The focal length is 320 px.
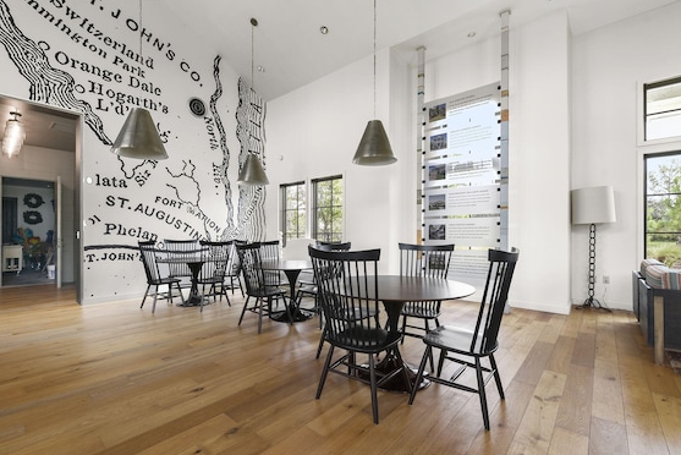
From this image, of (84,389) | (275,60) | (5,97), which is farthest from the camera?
(275,60)

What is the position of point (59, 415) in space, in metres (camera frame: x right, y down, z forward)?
(-1.68, 1.12, 1.79)

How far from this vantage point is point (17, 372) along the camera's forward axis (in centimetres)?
231

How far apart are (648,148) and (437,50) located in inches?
127

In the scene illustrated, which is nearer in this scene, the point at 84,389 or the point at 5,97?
the point at 84,389

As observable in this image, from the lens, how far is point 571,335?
3.46 metres

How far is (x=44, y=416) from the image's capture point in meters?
1.77

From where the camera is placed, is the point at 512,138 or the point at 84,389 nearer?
the point at 84,389

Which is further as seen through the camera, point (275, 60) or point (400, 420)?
point (275, 60)

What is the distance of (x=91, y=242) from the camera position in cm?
450

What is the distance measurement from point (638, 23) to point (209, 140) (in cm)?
673

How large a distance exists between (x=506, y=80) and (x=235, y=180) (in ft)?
16.5

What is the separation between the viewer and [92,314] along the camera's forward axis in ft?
13.0

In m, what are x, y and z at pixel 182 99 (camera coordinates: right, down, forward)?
(-2.88, -2.32, 5.56)

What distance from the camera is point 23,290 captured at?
18.6 feet

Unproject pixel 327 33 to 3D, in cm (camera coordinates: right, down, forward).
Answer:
(-25, -324, 528)

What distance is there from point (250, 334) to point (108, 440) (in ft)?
5.73

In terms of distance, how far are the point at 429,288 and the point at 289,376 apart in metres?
1.23

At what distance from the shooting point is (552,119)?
14.6ft

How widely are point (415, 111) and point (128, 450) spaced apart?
580 centimetres

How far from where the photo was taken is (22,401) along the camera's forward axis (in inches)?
75.5

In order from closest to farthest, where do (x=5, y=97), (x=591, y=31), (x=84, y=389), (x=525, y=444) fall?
(x=525, y=444), (x=84, y=389), (x=5, y=97), (x=591, y=31)

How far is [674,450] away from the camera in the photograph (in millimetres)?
1671
